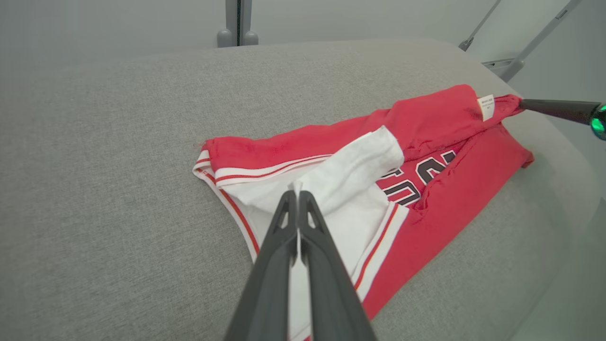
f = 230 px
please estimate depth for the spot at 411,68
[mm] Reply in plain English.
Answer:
410 mm from the camera.
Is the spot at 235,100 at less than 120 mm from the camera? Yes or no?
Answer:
No.
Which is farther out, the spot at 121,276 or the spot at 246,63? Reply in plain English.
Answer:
I'd go with the spot at 246,63.
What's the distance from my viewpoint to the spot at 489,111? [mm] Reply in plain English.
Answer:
It's about 309 mm away.
